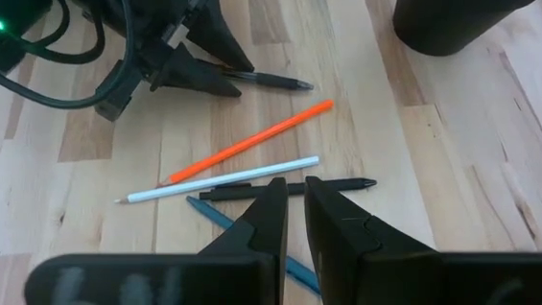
- what's the forward distance to the black pen at 227,193 from the fingertips along the approach axis
Give it in centimetres.
= 12.6
- pointing at the black pen at 227,193: required horizontal and vertical move
Give it in centimetres. Count left and up as positive.
= 4.2, -7.9
- What is the lateral distance, with direction, from the gripper tips to the teal pen at 297,270, in centimetres? Use signs: + is left.
= -1.3
- From the hand camera, give the teal pen at 297,270's vertical offset from the gripper centerline. Give it in centimetres. Count up as positive.
= -12.1
- How far is it from the fingertips to the orange pencil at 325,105, in centimetres?
= 19.4
- how far in front of the tool tip is the teal pen at 297,270, along the approach
Give it in centimetres.
= 8.5
